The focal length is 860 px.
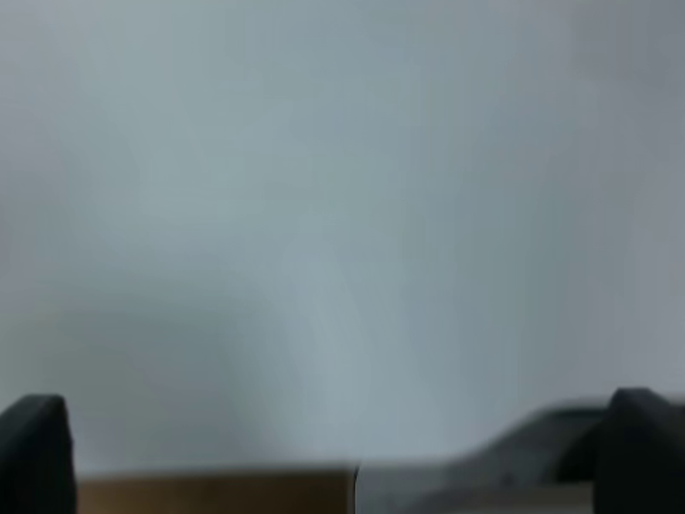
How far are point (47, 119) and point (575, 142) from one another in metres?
0.217

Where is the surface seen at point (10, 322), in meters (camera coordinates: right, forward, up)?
(-0.139, 0.359, -0.027)

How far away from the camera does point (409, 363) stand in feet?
1.211

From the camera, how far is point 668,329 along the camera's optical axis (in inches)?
14.67

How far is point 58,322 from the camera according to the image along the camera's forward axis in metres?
0.359

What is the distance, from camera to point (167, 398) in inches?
14.41

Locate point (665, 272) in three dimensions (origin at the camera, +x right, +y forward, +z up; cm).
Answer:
(13.6, 36.9, -0.6)

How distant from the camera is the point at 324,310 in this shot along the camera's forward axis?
364 mm

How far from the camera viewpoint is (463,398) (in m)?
0.372

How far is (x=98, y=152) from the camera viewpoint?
350mm

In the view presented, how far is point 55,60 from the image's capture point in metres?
0.345

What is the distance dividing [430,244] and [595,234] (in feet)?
0.226

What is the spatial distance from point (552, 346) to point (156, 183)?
0.181 m

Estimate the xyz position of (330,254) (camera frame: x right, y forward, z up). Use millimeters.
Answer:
(-5, 361, 1)

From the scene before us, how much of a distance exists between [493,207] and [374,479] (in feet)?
0.420

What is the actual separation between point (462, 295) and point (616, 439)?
9.76 inches

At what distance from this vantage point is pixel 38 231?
35.4cm

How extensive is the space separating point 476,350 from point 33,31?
225 millimetres
